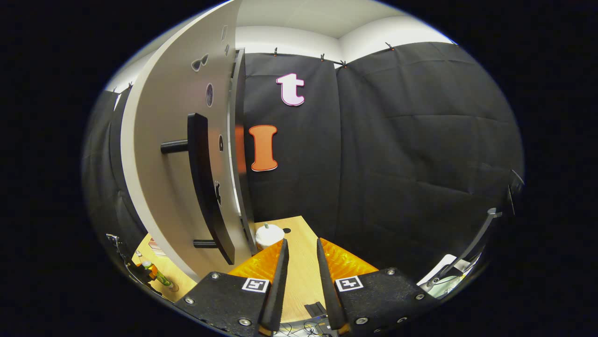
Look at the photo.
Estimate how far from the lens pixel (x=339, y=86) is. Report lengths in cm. 86.9cm
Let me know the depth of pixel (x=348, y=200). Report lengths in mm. 966mm
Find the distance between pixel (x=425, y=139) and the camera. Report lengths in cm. 48.7cm
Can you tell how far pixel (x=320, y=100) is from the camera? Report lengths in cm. 86.0cm
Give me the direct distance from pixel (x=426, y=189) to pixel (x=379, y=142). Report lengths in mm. 376mm
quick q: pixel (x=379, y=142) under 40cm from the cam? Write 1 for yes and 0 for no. 0
